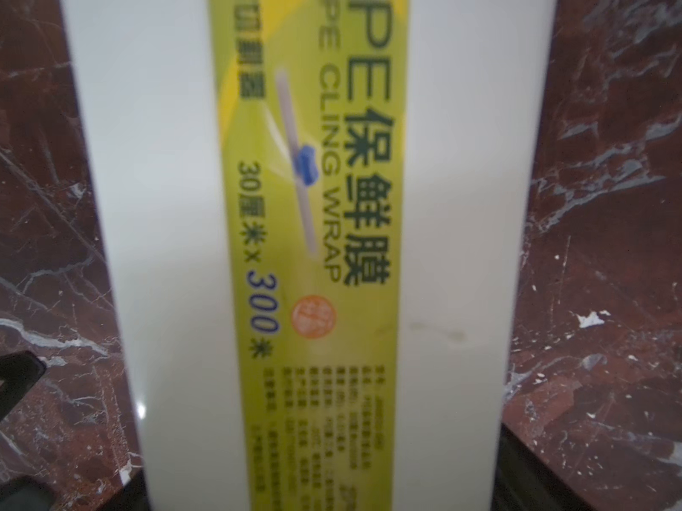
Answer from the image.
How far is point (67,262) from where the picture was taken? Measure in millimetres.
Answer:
221
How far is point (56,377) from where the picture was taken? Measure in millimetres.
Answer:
247
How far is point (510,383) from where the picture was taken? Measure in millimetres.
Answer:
169
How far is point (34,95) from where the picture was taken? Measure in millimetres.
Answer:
199
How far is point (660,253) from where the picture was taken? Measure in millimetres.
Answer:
143
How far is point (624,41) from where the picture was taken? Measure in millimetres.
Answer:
130
